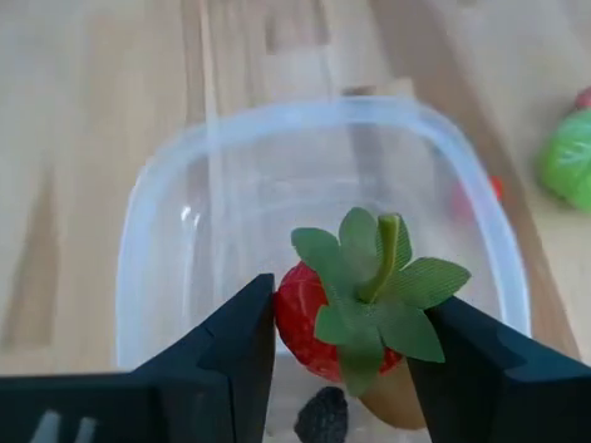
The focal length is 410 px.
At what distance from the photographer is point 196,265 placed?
229 mm

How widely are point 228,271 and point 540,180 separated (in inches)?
7.05

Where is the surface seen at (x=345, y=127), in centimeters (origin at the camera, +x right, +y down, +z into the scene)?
(3.0, -5.7, 24.6)

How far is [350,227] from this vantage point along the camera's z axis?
9.2 centimetres

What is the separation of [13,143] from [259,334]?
276 mm

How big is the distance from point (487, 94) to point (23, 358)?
0.306m

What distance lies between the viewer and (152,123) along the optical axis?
0.264 meters

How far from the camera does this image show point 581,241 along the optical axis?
208 mm

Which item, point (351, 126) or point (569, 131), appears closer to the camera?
point (569, 131)

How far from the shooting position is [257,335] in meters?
0.076

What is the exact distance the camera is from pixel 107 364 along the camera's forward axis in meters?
0.216

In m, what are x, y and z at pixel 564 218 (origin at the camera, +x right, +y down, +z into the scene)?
(0.143, -0.001, 0.213)

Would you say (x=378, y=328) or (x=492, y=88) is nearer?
(x=378, y=328)

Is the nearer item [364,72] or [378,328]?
[378,328]

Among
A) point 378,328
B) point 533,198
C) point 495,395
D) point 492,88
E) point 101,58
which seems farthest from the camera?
point 101,58

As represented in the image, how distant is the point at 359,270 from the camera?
8.7 cm

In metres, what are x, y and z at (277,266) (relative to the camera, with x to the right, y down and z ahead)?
(-0.009, 0.025, 0.222)

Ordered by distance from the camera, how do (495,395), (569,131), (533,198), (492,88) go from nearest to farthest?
1. (495,395)
2. (569,131)
3. (533,198)
4. (492,88)

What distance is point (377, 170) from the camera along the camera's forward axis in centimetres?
23.5

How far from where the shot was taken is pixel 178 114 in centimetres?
26.4

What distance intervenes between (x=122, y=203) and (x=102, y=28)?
0.476 feet

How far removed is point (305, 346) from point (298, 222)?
0.143 m

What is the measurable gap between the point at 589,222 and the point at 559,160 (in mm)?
40
